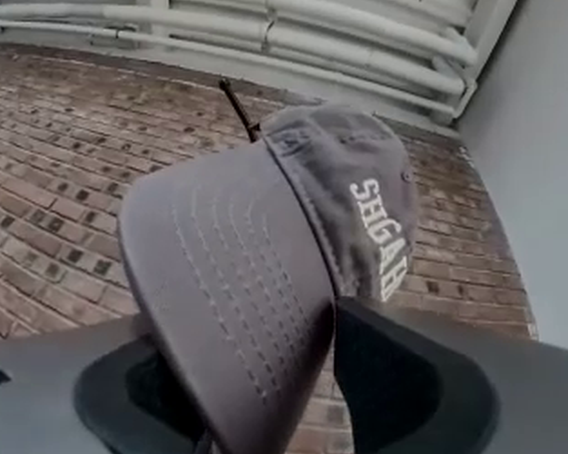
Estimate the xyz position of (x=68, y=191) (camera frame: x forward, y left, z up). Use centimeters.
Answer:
(74.6, 68.4, 7.7)

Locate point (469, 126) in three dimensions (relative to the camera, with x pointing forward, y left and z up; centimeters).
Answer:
(131.3, -106.7, 52.5)

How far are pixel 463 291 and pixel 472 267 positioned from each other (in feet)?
0.38

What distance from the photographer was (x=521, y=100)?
36.32 inches

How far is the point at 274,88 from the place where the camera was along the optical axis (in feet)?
4.30

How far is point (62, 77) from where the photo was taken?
106.5 centimetres

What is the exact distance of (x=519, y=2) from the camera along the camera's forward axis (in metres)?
0.85

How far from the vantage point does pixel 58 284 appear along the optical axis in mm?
605

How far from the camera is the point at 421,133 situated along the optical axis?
130.4 cm

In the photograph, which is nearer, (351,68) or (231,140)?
(231,140)

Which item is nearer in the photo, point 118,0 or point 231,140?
point 231,140

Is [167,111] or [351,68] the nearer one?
[167,111]

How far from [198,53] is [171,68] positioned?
17.3 centimetres

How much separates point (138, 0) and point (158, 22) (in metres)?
0.36

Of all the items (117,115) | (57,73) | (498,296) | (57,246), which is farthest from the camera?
(57,73)

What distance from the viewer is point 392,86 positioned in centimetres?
124.4

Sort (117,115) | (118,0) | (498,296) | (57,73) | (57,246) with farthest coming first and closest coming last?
(118,0)
(57,73)
(117,115)
(498,296)
(57,246)

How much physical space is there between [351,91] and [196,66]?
2.863ft

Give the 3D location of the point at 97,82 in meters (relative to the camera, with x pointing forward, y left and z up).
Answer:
(1.080, 0.943, 0.662)

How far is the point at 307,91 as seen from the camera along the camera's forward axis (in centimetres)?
134.2

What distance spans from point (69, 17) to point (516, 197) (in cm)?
247.9

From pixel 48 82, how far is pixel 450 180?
80.34 inches

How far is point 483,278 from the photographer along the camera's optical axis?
2.762 ft
